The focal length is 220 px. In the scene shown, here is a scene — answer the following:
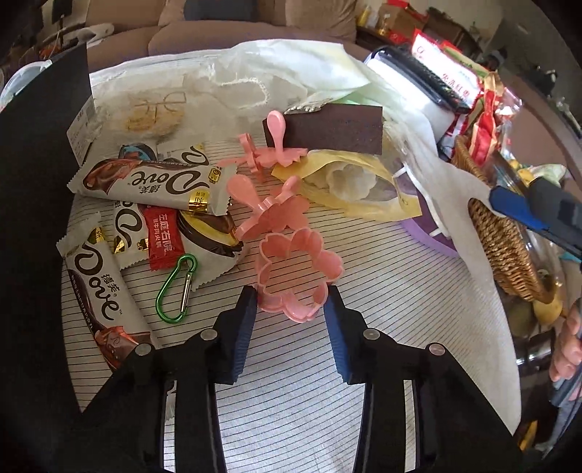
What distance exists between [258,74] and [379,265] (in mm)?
225

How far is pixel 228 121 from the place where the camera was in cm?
20.1

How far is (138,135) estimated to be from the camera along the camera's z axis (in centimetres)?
16.5

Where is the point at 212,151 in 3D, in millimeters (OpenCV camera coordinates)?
(-67, -73, 180)

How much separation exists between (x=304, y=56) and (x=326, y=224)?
197mm

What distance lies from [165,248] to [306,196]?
11.1 cm

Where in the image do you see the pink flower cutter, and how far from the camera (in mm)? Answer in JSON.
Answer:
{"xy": [299, 269], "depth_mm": 149}

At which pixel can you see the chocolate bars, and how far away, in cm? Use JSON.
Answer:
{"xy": [145, 178], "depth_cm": 13.3}

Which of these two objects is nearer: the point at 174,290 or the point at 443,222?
the point at 174,290

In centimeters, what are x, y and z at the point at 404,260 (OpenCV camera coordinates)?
(10.2, 2.3, 17.9)

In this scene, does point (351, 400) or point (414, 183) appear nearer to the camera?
point (351, 400)

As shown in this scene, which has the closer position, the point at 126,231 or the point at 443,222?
the point at 126,231

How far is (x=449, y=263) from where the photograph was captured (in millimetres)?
194

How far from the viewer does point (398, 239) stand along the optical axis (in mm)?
188

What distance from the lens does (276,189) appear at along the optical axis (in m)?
0.176

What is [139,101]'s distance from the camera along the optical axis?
0.591 ft

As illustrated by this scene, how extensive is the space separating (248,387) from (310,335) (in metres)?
0.050

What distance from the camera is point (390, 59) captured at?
0.881 ft

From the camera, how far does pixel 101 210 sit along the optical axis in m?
0.124
